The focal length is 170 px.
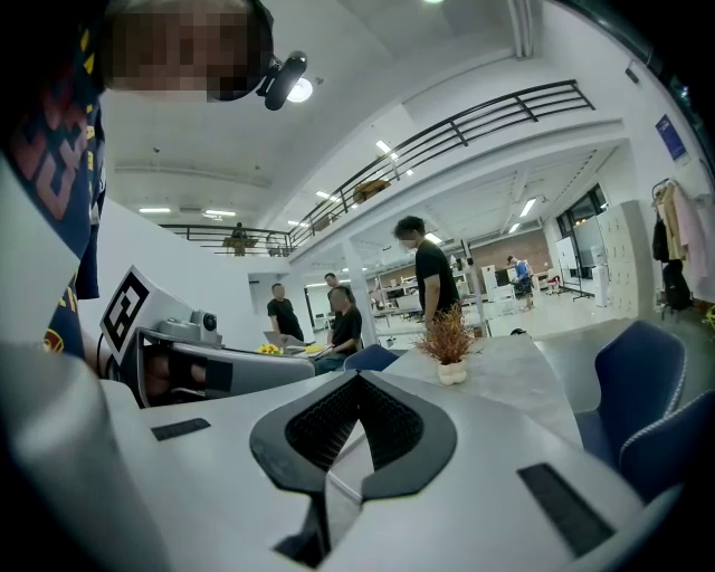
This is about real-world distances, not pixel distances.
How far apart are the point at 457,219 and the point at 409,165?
6.659ft

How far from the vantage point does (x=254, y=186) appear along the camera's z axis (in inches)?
168.71

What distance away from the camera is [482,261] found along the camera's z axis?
191.53 inches

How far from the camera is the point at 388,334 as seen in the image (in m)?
3.199

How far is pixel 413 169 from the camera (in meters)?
2.602

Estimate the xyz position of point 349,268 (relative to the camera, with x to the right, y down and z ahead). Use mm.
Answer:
(-224, -441, 3552)

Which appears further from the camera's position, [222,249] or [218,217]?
[218,217]

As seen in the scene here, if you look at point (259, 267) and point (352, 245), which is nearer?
point (352, 245)

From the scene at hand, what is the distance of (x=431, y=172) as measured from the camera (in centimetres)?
214.5

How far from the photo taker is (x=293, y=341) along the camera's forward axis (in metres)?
2.389

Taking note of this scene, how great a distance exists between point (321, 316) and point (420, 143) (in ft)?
19.476

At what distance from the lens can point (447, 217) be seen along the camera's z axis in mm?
3675

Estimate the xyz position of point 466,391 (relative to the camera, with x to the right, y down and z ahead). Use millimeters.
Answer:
(339, 325, 439)

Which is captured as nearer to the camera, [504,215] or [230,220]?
[504,215]

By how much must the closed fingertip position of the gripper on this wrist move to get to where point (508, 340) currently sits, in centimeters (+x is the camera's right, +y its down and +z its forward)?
(74.0, 19.6, 54.9)

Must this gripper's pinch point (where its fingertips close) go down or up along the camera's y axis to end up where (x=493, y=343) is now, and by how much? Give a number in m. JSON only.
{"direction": "down", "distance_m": 0.216}

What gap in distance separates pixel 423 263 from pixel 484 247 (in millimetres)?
5228

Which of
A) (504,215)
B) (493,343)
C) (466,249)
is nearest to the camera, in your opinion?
(493,343)

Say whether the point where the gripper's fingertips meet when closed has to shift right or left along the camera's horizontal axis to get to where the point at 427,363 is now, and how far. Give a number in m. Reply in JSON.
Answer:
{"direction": "right", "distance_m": 0.322}

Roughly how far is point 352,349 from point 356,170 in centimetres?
487.5

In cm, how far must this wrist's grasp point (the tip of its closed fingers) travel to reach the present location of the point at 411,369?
72.8

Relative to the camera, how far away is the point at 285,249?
197.66 inches

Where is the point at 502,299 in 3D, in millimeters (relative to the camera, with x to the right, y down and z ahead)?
(4060, 296, 3997)

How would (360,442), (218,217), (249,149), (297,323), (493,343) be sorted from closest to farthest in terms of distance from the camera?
(360,442) → (493,343) → (297,323) → (249,149) → (218,217)

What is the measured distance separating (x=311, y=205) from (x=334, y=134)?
8.435 ft

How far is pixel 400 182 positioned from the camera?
8.170ft

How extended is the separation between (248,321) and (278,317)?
0.684 metres
